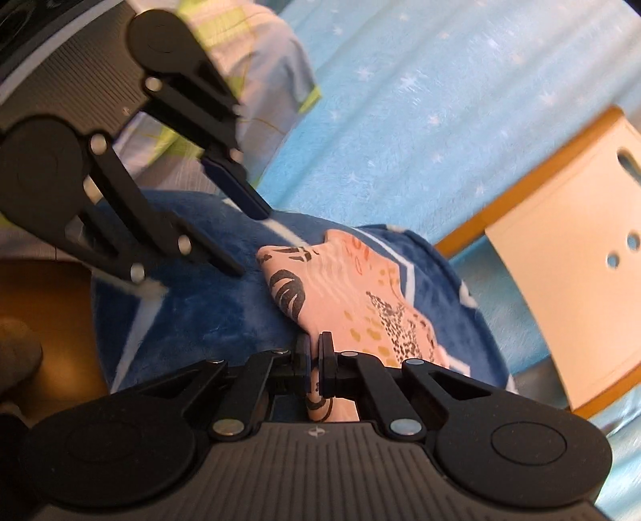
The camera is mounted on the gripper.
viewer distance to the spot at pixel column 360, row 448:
0.050 metres
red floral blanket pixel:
not in the image
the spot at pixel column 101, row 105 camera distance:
0.079 metres
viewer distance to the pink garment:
0.233 metres
